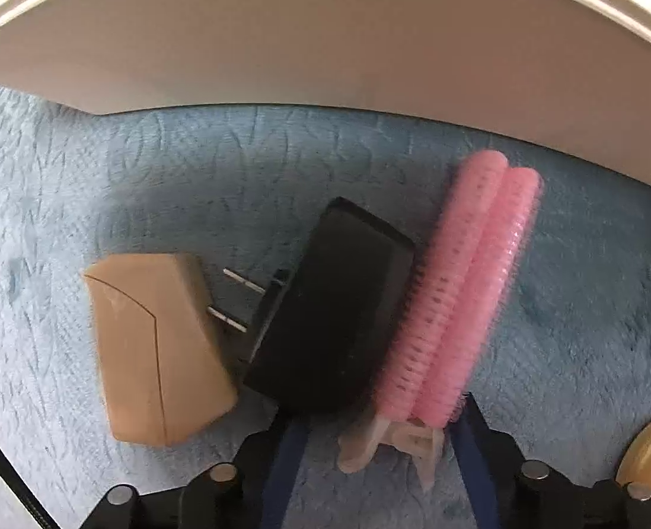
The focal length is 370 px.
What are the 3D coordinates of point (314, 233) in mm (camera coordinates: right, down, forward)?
(-3, -8, 93)

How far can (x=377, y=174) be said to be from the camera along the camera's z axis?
0.370 feet

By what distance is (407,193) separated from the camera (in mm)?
113

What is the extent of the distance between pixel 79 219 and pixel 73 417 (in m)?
0.08

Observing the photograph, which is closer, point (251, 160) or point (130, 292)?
point (130, 292)

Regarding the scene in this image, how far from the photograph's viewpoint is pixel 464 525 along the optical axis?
11.5 cm

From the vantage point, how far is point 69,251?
0.12 metres

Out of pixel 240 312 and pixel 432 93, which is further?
pixel 240 312

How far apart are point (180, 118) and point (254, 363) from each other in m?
0.09

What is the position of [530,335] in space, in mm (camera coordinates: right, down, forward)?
(72, 24, 112)

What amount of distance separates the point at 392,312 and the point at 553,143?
80 millimetres

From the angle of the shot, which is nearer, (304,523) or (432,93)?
(432,93)

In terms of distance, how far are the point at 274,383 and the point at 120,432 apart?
5.7cm

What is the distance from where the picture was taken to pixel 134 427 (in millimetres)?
95

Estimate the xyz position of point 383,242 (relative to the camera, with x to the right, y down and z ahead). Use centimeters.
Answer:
(1.5, -0.6, 9.4)

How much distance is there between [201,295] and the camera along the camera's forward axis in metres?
0.10

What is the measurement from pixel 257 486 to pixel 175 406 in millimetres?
39

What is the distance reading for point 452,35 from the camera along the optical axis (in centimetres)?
5.5

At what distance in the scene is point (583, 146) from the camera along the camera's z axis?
9.4 centimetres

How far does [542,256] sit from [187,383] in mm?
122

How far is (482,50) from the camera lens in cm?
5.7
